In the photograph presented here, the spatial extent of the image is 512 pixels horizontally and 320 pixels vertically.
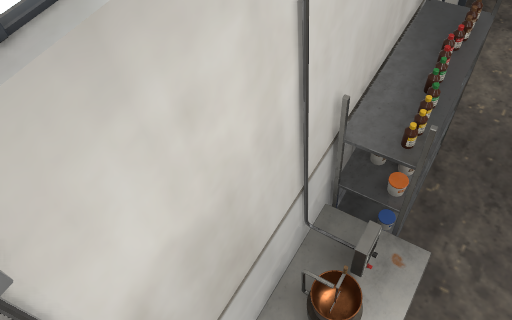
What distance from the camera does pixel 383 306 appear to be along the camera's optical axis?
232.4 cm

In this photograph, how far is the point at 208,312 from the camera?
167.2cm

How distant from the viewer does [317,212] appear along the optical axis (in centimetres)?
265.8

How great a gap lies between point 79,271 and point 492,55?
4956 millimetres

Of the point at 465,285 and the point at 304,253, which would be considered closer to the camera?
the point at 304,253

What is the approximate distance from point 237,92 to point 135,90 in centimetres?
40.4

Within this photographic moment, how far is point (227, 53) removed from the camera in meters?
1.05

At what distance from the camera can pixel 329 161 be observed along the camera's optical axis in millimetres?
2402

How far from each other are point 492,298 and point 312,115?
7.631ft

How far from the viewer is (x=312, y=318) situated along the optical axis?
2.23 m

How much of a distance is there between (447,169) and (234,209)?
2.94m

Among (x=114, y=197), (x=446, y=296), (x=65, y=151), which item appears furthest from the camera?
(x=446, y=296)

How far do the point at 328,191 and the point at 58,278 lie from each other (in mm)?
2047

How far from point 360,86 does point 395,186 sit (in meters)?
0.61

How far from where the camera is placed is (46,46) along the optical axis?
0.63 metres

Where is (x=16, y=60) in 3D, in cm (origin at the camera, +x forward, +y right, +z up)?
(61.7, -35.3, 14.7)

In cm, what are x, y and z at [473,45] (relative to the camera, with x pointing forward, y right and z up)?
(256.0, 133.1, 70.1)

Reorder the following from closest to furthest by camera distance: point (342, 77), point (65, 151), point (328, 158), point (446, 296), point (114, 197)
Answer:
point (65, 151), point (114, 197), point (342, 77), point (328, 158), point (446, 296)

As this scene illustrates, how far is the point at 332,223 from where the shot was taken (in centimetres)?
265.2

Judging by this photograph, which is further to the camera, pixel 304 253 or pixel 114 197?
pixel 304 253

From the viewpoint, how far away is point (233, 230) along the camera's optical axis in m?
1.56

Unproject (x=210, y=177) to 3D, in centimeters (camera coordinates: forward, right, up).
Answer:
(123.7, -13.5, -5.2)

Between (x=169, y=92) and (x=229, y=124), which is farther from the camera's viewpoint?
(x=229, y=124)
